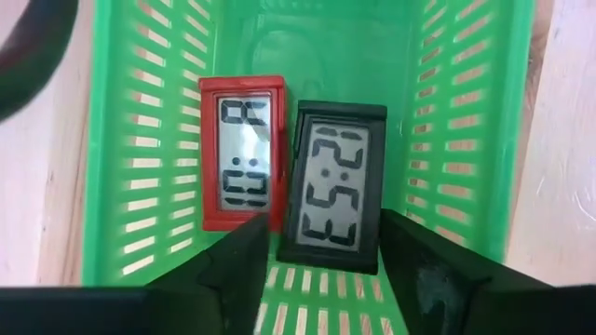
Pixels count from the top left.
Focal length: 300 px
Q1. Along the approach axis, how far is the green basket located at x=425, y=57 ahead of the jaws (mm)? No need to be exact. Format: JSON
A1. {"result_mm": 30}

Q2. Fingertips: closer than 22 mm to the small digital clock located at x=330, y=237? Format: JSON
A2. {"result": true}

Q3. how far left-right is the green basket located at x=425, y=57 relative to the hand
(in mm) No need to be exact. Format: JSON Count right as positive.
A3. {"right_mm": 39}

